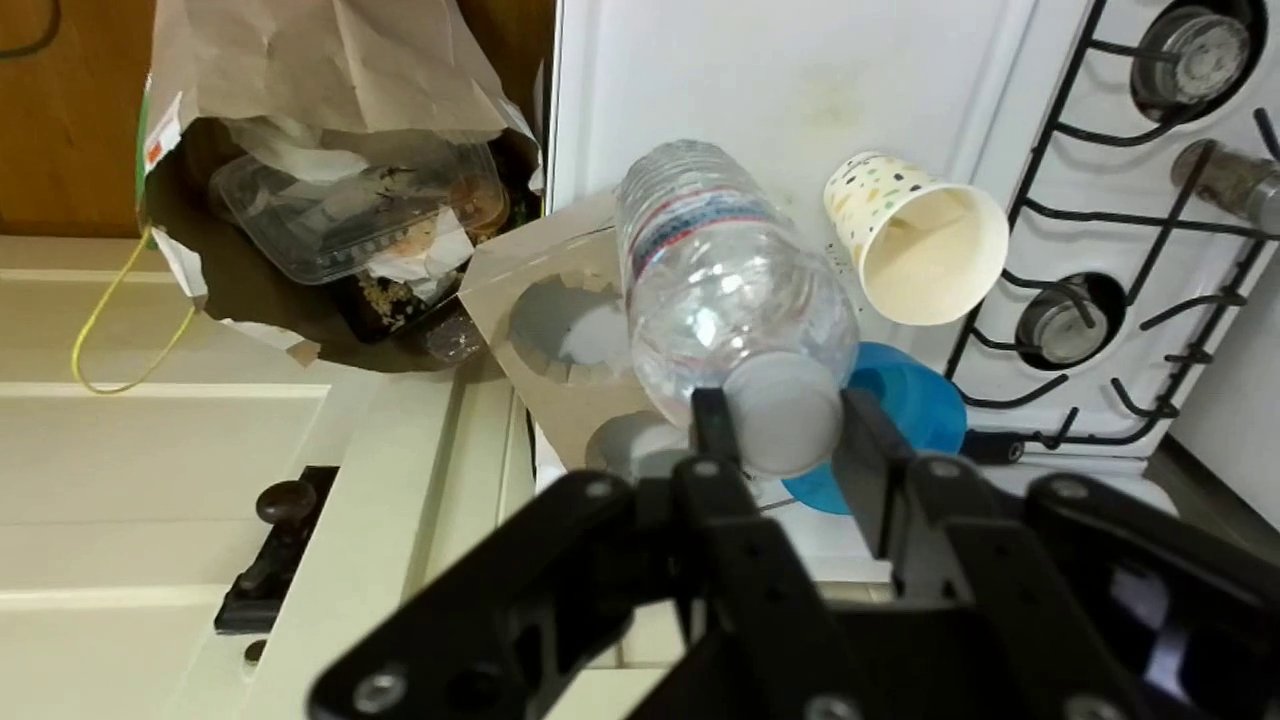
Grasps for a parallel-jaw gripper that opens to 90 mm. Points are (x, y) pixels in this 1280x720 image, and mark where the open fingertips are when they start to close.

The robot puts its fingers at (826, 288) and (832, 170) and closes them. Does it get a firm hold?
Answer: No

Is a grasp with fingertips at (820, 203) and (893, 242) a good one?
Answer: Yes

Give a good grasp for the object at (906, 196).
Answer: [[822, 261], [931, 145]]

